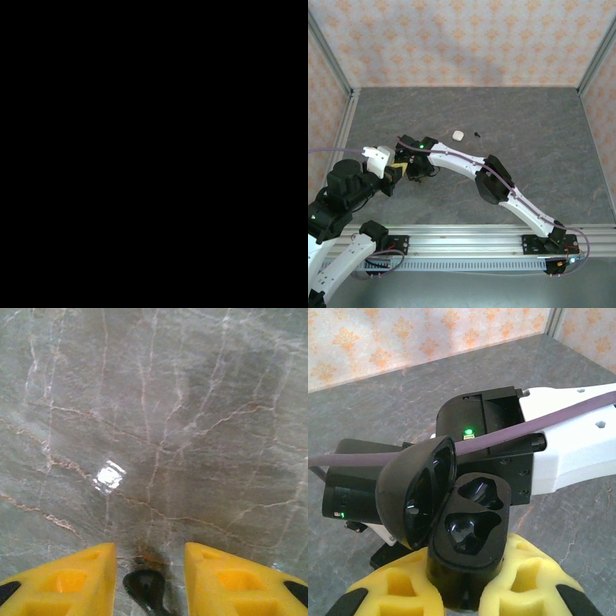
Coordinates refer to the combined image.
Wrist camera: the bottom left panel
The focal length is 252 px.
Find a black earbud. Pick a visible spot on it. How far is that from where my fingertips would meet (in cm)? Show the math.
Where the fingertips would meet: at (150, 554), depth ≈ 9.3 cm
Black earbud: at (145, 587), depth ≈ 8.7 cm
Forward = object depth - fingertip depth = 8.7 - 9.3 = -0.6 cm
Right of the fingertips ≈ -0.2 cm
Down from the fingertips ≈ 0.9 cm
Distance = sqrt(forward^2 + right^2 + down^2) = sqrt((-0.6)^2 + (-0.2)^2 + 0.9^2) = 1.1 cm
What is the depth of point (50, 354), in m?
0.089
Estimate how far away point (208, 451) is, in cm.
8.2
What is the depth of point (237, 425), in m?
0.077
